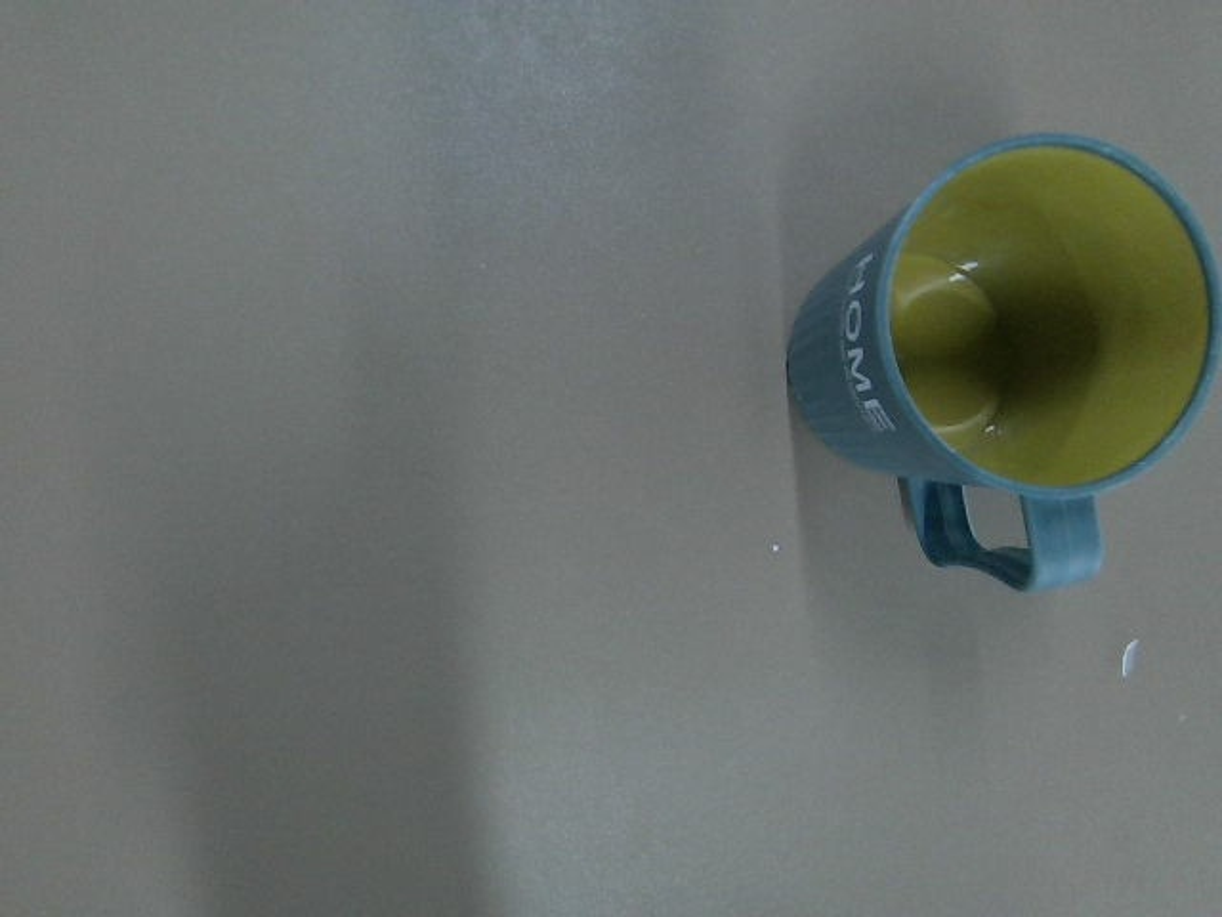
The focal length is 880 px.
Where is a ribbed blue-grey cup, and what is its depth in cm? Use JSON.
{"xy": [1012, 327], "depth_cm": 29.0}
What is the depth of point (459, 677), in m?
0.292
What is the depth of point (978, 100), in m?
0.301
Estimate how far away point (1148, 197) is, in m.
0.209
